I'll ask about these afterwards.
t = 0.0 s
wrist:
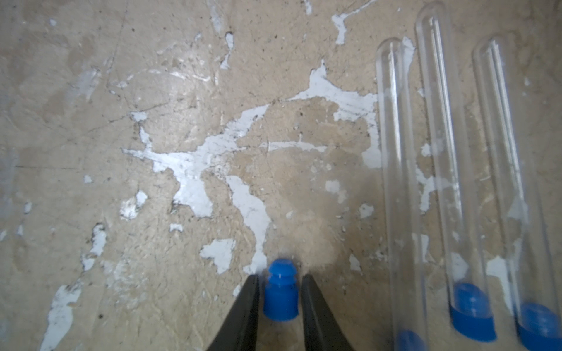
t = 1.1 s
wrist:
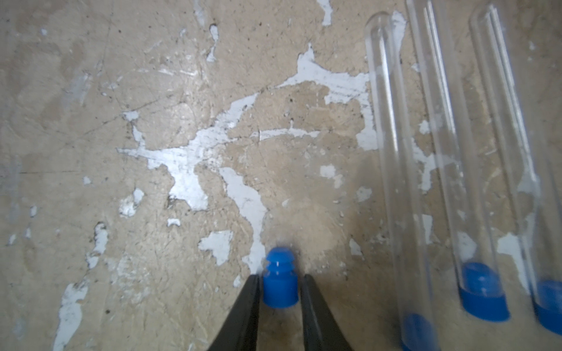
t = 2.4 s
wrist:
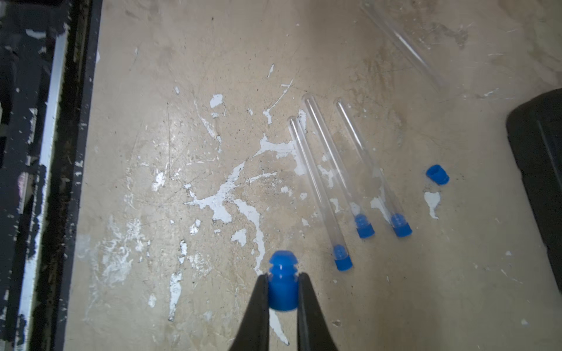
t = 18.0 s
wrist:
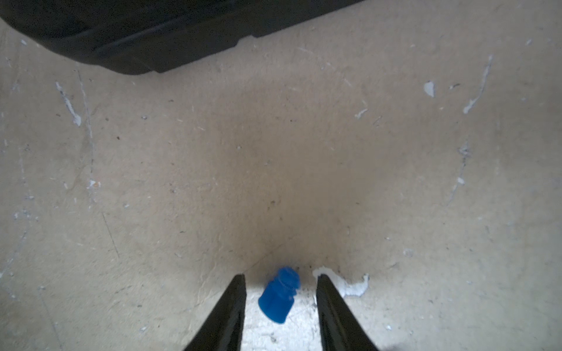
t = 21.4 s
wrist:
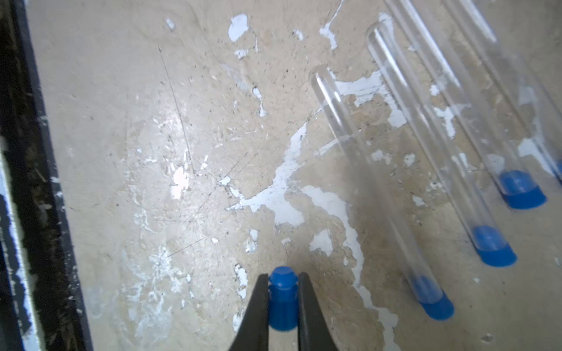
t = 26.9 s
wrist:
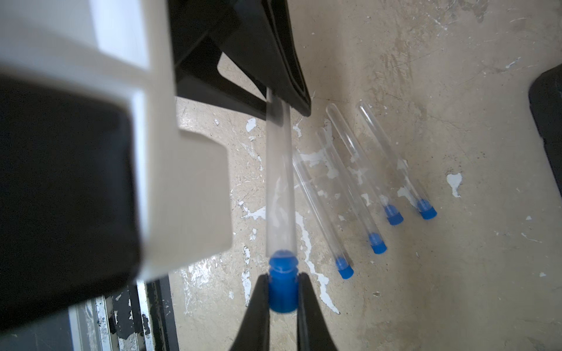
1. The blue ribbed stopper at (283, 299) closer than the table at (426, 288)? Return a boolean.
true
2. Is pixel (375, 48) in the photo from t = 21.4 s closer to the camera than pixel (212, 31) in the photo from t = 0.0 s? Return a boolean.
false
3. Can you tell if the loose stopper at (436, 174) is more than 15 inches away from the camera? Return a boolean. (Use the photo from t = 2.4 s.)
false
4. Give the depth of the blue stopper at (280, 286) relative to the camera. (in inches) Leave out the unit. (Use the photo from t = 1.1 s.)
3.5
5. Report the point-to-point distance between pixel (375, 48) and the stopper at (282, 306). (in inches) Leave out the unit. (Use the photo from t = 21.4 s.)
6.0
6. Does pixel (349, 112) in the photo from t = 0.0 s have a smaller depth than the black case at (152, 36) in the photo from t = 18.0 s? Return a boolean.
false
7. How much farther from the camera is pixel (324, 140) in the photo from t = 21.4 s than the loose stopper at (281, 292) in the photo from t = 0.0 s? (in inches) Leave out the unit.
1.6
